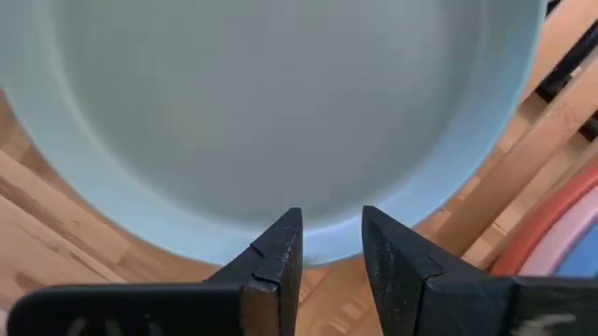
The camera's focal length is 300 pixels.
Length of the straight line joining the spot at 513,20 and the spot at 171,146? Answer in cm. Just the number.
13.9
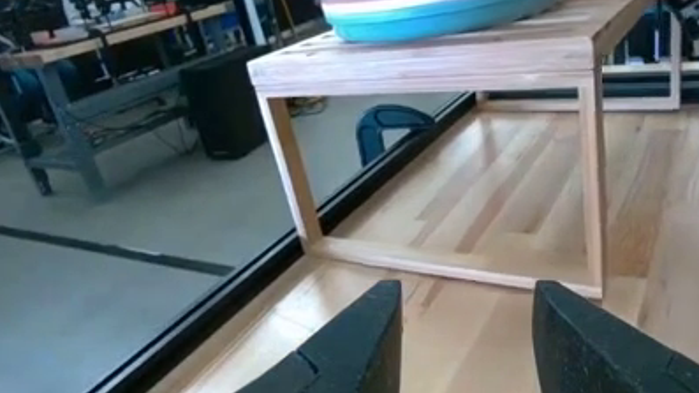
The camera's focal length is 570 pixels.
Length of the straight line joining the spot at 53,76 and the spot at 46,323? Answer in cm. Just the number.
144.3
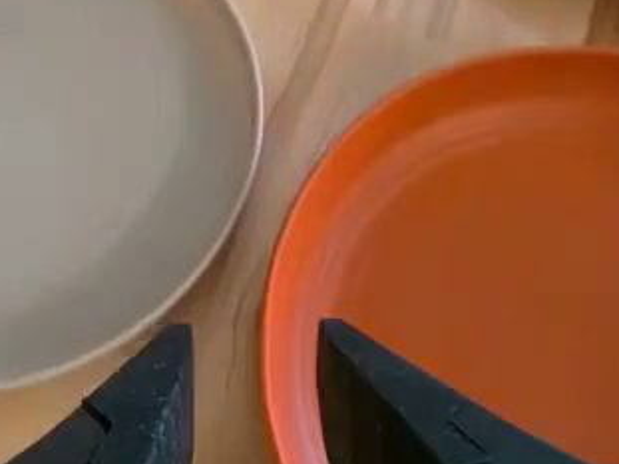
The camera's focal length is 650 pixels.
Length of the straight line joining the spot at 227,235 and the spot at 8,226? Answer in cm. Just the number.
7.4
